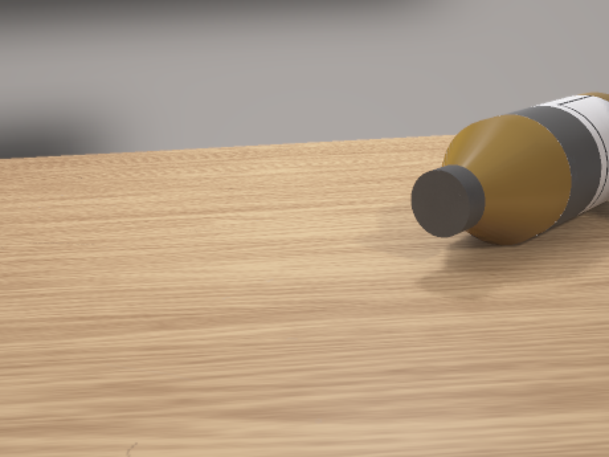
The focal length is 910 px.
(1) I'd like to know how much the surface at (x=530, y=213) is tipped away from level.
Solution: Approximately 68 degrees
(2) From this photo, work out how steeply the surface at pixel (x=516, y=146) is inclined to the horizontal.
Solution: Approximately 46 degrees
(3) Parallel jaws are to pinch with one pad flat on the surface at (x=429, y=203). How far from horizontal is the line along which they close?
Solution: Approximately 0 degrees
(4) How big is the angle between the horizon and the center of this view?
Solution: Approximately 14 degrees
